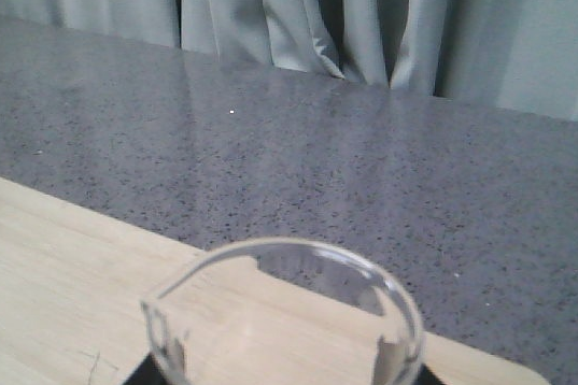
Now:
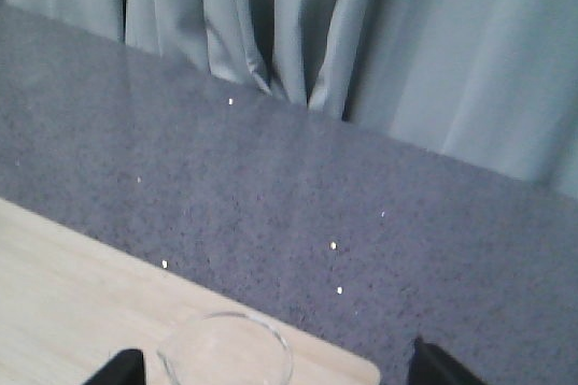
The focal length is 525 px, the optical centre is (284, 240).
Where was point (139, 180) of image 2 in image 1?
[183, 163]
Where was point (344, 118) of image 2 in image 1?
[437, 94]
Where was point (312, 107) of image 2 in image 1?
[395, 83]
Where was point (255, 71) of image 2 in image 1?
[324, 53]
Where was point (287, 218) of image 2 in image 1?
[372, 194]
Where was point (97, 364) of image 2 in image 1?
[75, 372]
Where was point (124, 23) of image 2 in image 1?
[179, 30]
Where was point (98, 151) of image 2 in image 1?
[137, 137]
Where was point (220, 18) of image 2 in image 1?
[280, 2]
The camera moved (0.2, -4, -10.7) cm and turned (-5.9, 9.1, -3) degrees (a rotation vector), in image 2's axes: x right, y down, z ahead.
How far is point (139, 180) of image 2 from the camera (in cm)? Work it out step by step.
Match in image 1: (183, 163)
Lens distortion: small
Without the rotation = (183, 163) rotated by (5.9, -9.1, 3) degrees = (96, 94)
Disparity in y = 94 − 180 = -86 px
Pixels from centre = 94 − 240 = -146 px
Depth = (focal length × move down − pixels from centre × move ahead) ÷ disparity = (525 × (-4) − (-146) × (-10.7)) ÷ (-86) = (-2100 − 1562.2) ÷ (-86) = -3662.2 ÷ (-86) = 42.6 cm
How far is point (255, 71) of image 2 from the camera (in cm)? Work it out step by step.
Match in image 1: (324, 53)
Lens distortion: small
Without the rotation = (324, 53) rotated by (5.9, -9.1, 3) degrees = (252, -10)
Disparity in y = -10 − 71 = -81 px
Pixels from centre = -10 − 240 = -250 px
Depth = (focal length × move down − pixels from centre × move ahead) ÷ disparity = (525 × (-4) − (-250) × (-10.7)) ÷ (-81) = (-2100 − 2675) ÷ (-81) = -4775 ÷ (-81) = 59.0 cm
